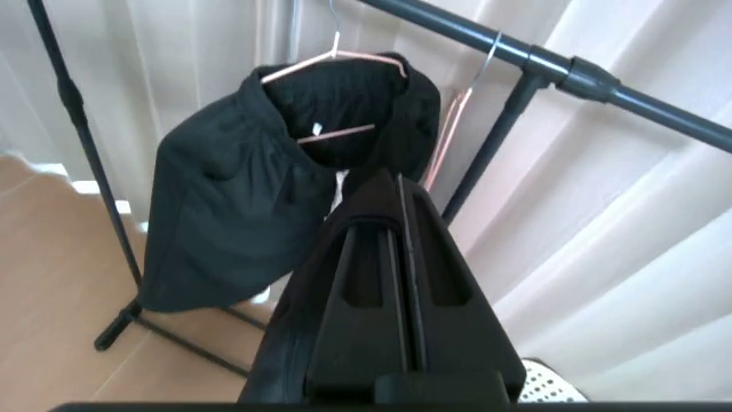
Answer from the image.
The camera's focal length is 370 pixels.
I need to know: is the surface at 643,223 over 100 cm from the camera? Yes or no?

no

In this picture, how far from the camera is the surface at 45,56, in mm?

The camera is 1039 mm from the surface at 45,56.

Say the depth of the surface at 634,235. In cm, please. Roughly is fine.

Around 70 cm.

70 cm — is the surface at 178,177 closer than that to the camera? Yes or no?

yes

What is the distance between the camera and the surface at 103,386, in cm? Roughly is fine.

112 cm from the camera.

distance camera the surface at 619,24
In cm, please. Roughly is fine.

About 52 cm.

